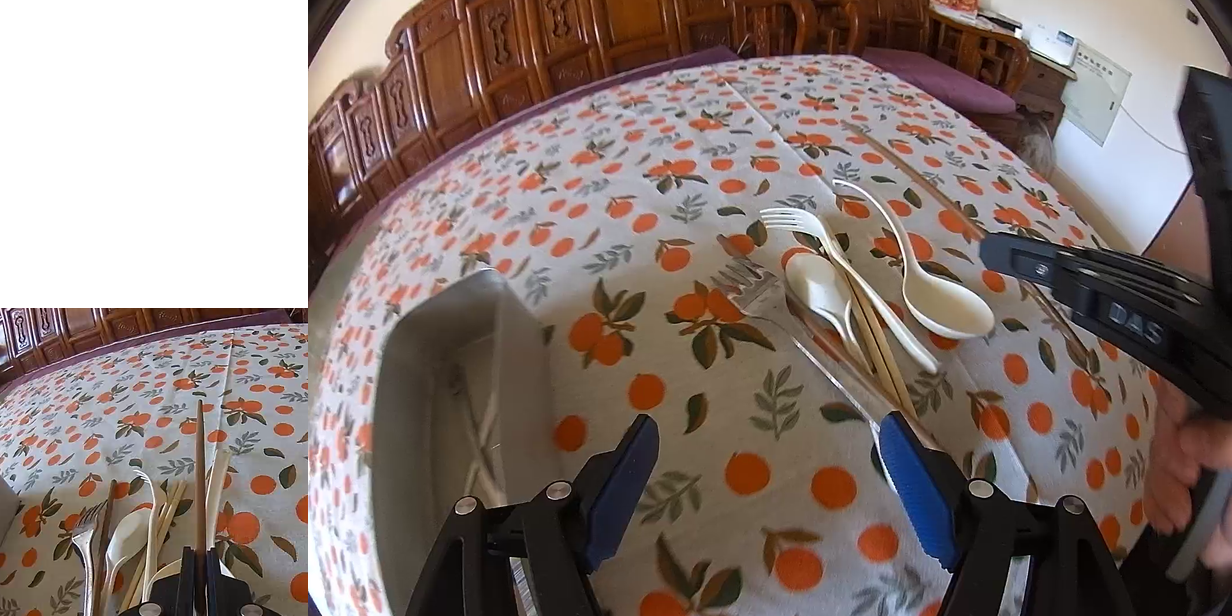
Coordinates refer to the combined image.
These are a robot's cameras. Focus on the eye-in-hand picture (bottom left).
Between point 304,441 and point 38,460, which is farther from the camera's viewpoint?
point 38,460

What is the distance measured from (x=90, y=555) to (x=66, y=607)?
4.6 centimetres

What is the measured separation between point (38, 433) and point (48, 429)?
0.079 ft

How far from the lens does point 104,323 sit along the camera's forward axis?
4.186 ft

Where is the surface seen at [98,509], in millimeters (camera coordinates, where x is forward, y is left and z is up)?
(243, 51, -42)

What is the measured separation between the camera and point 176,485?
242 mm

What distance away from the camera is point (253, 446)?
24.8cm

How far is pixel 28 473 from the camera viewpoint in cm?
35.6

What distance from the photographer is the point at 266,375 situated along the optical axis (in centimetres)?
34.8

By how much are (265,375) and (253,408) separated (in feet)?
0.288

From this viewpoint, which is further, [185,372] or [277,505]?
[185,372]

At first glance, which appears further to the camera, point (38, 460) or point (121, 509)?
point (38, 460)

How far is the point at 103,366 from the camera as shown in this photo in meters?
0.609

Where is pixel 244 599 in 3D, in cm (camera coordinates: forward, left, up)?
(8.1, -2.9, -4.6)

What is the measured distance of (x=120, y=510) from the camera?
243mm

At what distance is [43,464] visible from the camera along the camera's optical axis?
1.177 feet

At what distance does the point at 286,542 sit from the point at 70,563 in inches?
6.78
